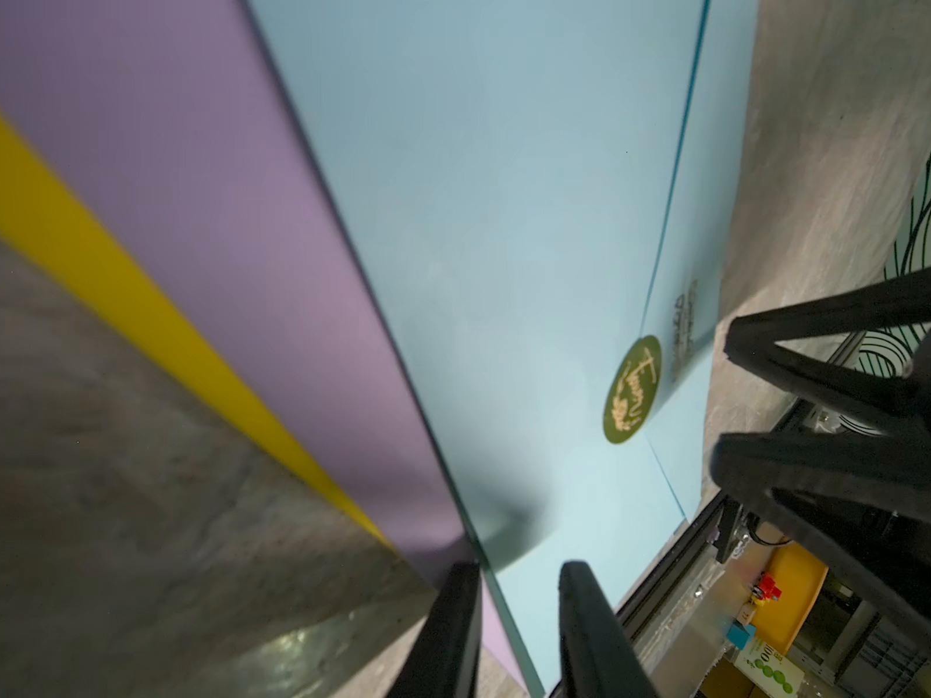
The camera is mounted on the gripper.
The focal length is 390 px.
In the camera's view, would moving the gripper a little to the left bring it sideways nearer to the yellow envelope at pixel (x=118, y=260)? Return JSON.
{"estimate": "yes"}
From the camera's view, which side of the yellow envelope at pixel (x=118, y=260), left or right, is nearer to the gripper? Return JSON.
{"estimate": "right"}
